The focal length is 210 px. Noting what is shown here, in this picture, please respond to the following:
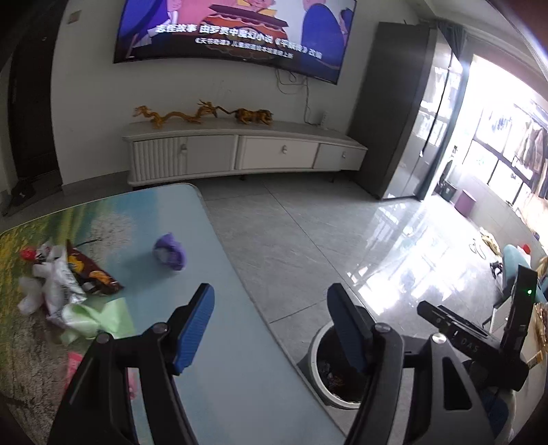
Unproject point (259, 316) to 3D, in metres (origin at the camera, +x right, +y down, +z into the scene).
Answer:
(-0.015, 0.103, 0.238)

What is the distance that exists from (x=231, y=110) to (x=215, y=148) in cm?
36.4

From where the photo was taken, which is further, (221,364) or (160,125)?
(160,125)

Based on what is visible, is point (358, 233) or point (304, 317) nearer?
point (304, 317)

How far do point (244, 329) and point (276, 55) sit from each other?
1442mm

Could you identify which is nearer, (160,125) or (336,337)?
(336,337)

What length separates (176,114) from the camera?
98.3 centimetres

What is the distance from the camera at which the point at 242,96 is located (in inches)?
45.84

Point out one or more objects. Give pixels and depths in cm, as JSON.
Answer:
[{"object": "bench", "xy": [219, 342], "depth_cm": 20.2}]

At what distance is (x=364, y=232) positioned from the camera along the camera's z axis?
1.265 m

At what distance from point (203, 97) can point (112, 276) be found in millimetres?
1223

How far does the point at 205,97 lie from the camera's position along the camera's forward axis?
41.57 inches

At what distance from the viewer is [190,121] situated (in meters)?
1.037

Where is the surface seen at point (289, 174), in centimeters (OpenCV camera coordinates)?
(14.9, -46.1, 167.0)

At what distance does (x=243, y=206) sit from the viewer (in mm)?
1201

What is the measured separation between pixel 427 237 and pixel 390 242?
58.0cm

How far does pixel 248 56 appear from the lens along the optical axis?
937mm

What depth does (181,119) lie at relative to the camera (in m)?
1.044
